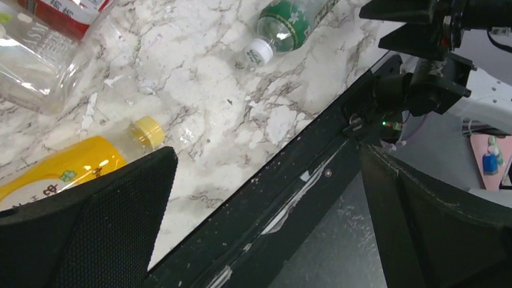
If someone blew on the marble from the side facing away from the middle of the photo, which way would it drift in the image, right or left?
Right

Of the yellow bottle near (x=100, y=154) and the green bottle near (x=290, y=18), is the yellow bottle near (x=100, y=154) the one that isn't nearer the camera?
No

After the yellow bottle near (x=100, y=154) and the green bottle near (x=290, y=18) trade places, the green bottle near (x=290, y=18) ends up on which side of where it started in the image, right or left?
Left

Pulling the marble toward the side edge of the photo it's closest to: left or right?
Left

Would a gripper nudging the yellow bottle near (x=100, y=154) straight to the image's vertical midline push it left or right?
Right

